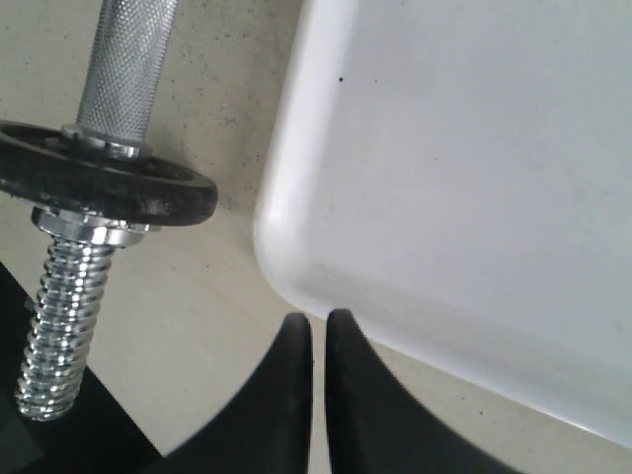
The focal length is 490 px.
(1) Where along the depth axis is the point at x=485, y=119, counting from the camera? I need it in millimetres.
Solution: 172 millimetres, roughly.
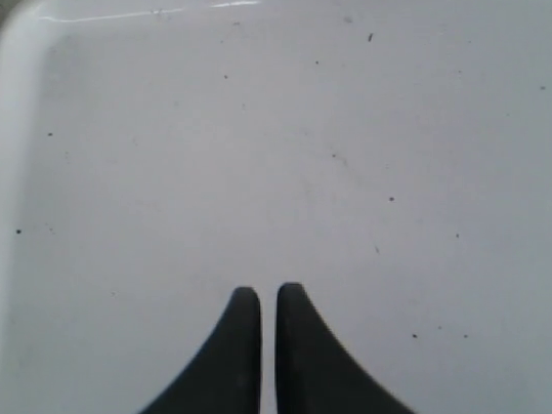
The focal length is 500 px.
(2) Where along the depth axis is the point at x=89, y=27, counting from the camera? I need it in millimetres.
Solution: 220 millimetres, roughly.
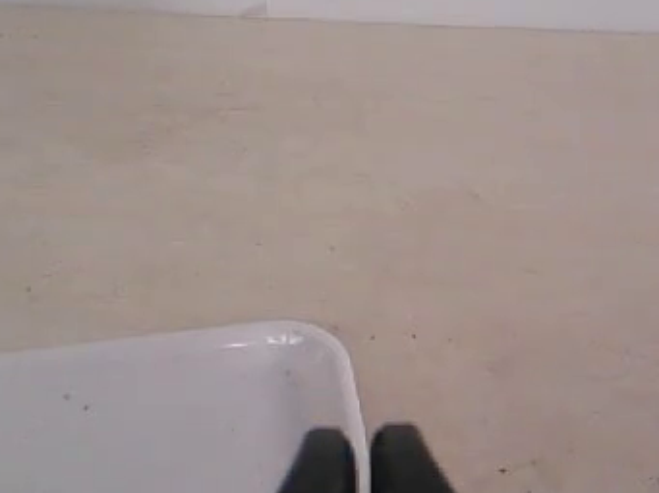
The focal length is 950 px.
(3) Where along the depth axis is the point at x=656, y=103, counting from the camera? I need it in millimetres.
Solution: 581 millimetres, roughly.
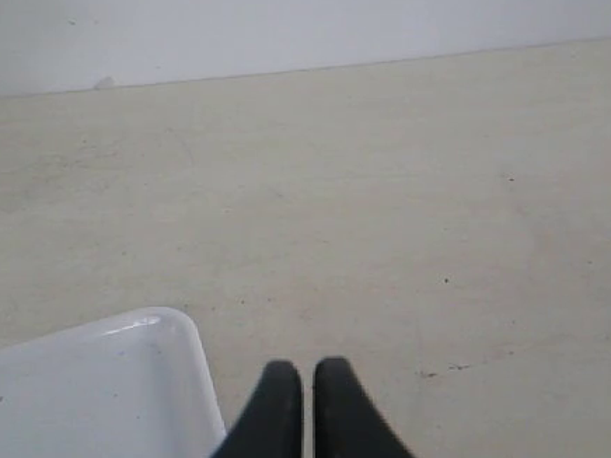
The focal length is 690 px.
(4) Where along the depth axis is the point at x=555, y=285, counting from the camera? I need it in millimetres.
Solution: 400 millimetres, roughly.
